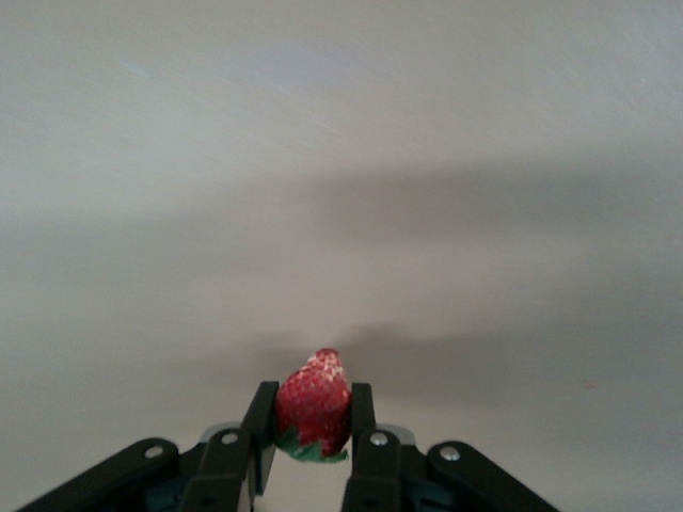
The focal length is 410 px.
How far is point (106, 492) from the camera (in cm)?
9.3
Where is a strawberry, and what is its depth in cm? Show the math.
Location: (314, 399)
Edge pixels: (313, 355), (313, 460)
Size in the image = 460 - 355 = 105 px
Actual size ≈ 3.9 cm
Depth = focal length * actual size / size in the image = 410 * 3.9 / 105 = 15.2 cm
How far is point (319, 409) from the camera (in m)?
0.15
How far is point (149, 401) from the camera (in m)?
0.21
